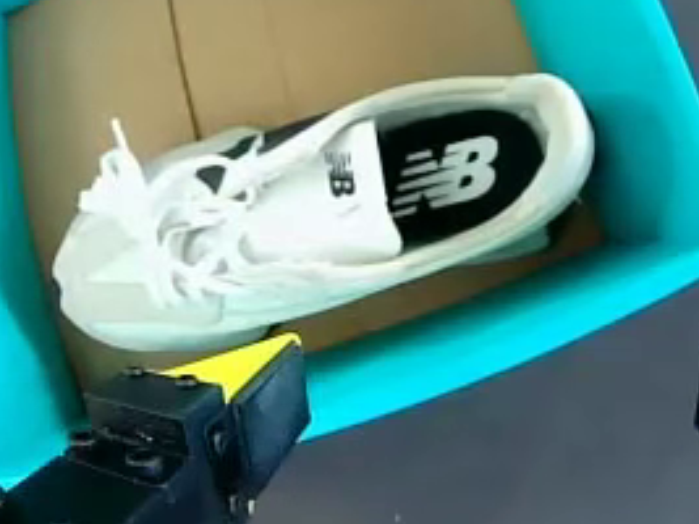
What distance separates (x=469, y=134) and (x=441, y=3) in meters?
0.102

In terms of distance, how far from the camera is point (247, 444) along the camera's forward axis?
9.6cm

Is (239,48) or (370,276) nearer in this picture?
(370,276)

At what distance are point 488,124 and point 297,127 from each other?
0.092 m

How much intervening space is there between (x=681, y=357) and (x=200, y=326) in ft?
0.907

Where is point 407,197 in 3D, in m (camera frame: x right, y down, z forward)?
(0.027, -0.030, 0.259)

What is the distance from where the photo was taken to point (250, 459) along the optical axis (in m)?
0.098

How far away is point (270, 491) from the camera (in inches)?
13.05

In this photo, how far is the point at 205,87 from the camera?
1.045 ft

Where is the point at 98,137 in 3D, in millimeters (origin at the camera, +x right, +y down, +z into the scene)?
(-168, -70, 329)

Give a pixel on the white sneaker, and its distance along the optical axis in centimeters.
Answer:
[325, 197], 21.3 centimeters

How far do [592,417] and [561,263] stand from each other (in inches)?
3.96

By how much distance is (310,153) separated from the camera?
214mm

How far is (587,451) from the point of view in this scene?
1.006 feet

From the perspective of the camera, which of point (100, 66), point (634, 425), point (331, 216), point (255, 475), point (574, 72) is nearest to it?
point (255, 475)

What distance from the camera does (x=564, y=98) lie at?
0.178 meters

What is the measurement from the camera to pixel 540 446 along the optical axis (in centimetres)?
31.0

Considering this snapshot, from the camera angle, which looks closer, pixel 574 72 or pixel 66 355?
pixel 574 72
